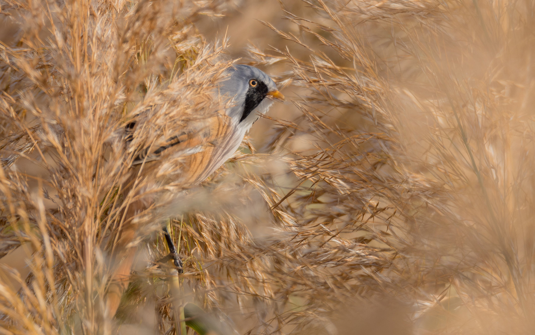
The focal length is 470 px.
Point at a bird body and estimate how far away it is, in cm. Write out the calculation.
Pixel: (190, 154)
Edge pixels: (107, 309), (259, 71)
Apparent size = √((259 − 107)² + (309 − 71)²) = 282 px
Physical size ≈ 12.5 cm
Depth = focal length × physical size ÷ apparent size = 470 × 12.5 ÷ 282 = 20.8 cm
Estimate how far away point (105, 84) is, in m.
0.165
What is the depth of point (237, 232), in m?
0.238
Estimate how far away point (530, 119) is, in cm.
18.8
